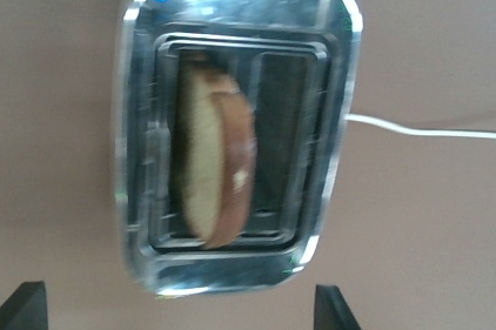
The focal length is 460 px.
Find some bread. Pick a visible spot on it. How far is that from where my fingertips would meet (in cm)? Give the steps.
Where the fingertips would meet: pixel (185, 295), depth ≈ 16.4 cm
Bread: pixel (214, 116), depth ≈ 25.9 cm
Ahead = object depth - fingertip depth = 25.9 - 16.4 = 9.5 cm
Right of the fingertips ≈ 1.0 cm
Down from the fingertips ≈ -6.7 cm
Total distance = sqrt(ahead^2 + right^2 + down^2) = sqrt(9.5^2 + 1.0^2 + (-6.7)^2) = 11.7 cm
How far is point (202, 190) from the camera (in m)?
0.284
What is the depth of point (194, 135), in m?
0.287
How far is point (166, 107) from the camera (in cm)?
29.5
